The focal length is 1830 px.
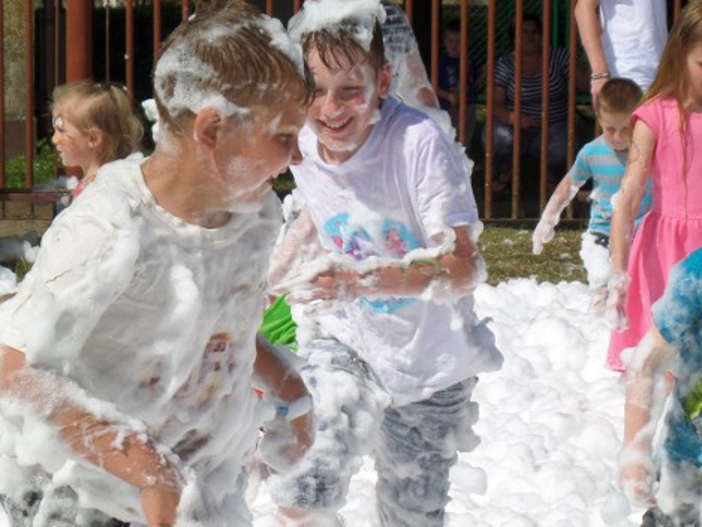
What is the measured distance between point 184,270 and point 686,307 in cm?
164

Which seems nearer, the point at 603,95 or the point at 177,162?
the point at 177,162

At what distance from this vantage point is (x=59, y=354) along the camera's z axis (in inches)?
123

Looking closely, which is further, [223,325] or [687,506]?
[687,506]

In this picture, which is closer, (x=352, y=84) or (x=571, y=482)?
(x=352, y=84)

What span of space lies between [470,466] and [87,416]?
3140 mm

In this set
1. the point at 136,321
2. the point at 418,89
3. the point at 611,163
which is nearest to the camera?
the point at 136,321

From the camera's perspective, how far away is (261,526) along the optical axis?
214 inches

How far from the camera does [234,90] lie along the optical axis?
10.9ft

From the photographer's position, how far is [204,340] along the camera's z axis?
333 cm

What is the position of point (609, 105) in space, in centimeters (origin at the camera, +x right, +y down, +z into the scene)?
(106, -65, 748)

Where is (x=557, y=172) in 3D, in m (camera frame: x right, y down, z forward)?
(1.45, -0.63, 12.76)

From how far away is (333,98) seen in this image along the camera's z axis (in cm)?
456

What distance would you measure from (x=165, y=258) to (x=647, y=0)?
5.30 m

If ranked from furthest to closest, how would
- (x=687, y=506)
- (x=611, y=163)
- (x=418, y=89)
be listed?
(x=611, y=163), (x=418, y=89), (x=687, y=506)

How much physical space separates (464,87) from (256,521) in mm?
6426

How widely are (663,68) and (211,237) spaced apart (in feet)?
10.9

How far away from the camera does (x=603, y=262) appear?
760 cm

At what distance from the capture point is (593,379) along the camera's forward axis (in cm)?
724

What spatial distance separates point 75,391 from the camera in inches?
124

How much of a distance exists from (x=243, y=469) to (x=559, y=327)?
4.22 metres

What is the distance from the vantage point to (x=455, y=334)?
4703 mm

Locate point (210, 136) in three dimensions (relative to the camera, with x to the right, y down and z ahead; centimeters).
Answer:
(-25, -23, 331)
